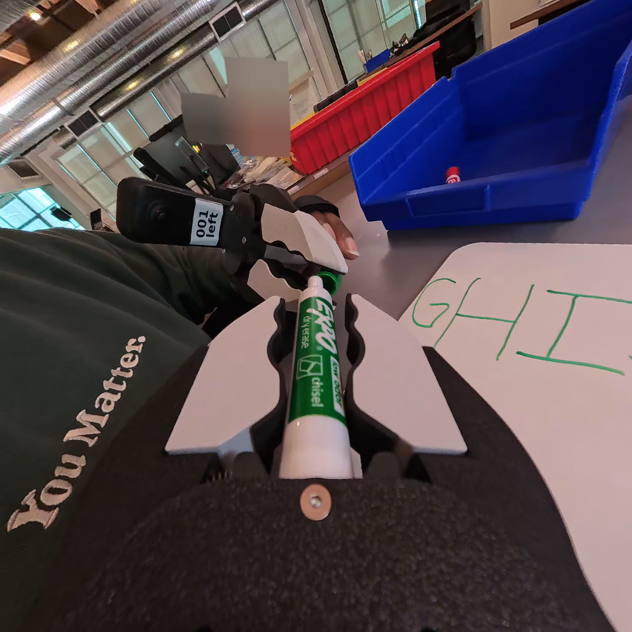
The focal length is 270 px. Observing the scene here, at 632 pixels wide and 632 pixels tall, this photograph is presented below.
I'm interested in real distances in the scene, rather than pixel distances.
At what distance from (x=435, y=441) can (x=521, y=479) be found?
1.7 cm

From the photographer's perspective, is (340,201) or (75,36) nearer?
(340,201)

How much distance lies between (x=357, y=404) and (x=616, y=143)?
0.40 metres

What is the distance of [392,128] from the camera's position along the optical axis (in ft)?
1.11

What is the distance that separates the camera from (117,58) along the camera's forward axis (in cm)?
386.6

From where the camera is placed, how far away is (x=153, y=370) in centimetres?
21.0

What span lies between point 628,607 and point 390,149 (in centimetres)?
39.9

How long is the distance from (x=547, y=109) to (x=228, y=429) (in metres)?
0.55

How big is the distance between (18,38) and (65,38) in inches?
24.65

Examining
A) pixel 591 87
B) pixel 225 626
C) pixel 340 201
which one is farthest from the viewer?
pixel 340 201

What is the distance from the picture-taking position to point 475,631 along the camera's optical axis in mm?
36

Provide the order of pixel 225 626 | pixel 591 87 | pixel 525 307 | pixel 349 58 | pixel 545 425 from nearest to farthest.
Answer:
pixel 225 626
pixel 545 425
pixel 525 307
pixel 591 87
pixel 349 58

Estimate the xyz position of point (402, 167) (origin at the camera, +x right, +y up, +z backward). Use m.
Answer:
(0.116, 0.199, -0.355)

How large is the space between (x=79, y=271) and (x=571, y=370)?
389 millimetres

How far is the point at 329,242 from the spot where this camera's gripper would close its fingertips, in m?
0.04

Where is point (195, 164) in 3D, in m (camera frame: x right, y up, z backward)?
(-1.124, 1.415, -2.471)

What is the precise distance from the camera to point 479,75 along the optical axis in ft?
1.27

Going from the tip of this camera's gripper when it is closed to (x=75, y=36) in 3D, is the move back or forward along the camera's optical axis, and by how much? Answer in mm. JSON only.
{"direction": "forward", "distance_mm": 3207}

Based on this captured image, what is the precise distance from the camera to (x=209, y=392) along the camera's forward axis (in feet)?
0.25

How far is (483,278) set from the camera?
0.22 metres

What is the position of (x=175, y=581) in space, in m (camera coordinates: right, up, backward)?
(-0.021, -0.041, -0.041)

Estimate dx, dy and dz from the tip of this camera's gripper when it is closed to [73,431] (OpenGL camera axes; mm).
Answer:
(-138, -74, -7)

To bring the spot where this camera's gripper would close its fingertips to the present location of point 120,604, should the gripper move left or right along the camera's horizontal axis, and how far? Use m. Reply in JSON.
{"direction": "left", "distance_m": 0.028}

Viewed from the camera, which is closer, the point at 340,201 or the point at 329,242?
the point at 329,242

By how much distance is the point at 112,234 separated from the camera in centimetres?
34.4

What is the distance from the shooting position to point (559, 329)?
0.16 metres

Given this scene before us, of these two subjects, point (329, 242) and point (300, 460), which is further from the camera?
point (329, 242)
